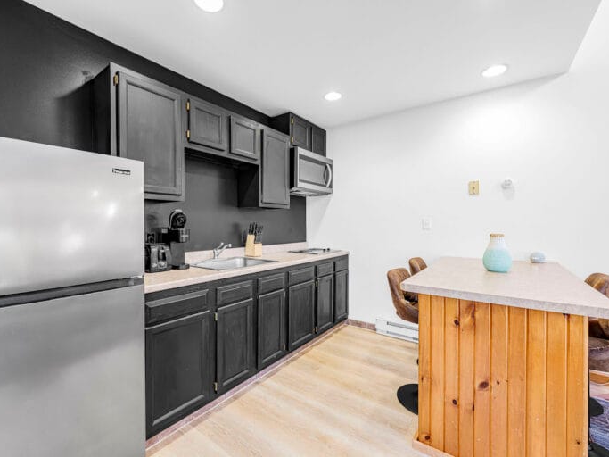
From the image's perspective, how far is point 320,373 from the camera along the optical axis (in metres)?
2.50

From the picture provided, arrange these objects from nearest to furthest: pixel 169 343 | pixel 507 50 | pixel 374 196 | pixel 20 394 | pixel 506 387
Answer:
1. pixel 20 394
2. pixel 506 387
3. pixel 169 343
4. pixel 507 50
5. pixel 374 196

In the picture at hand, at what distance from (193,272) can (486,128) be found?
2.93 m

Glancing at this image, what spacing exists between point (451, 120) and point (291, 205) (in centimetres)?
199

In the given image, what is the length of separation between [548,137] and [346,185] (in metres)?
1.94

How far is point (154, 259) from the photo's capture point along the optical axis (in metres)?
1.98

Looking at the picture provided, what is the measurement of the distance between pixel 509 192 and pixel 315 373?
239cm

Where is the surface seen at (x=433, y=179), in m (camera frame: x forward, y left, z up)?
(3.16, -1.35, 0.51)

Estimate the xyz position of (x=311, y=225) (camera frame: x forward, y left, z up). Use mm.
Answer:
(4048, -85, 45)

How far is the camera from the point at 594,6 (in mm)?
1765

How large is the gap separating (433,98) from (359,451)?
3049 mm

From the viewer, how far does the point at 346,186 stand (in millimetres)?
3740

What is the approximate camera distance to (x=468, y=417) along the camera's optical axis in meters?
1.50

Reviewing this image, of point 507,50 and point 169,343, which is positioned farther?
point 507,50

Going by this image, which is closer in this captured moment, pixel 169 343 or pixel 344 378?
pixel 169 343

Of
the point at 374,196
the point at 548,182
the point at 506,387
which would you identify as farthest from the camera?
the point at 374,196

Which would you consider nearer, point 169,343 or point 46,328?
point 46,328

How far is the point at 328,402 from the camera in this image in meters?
2.11

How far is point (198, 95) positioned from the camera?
255 centimetres

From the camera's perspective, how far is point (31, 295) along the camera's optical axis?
3.70ft

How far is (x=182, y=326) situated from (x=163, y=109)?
4.79 feet

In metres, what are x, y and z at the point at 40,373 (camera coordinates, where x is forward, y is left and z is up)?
(1.14, 1.08, -0.59)

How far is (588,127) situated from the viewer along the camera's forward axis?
2485mm
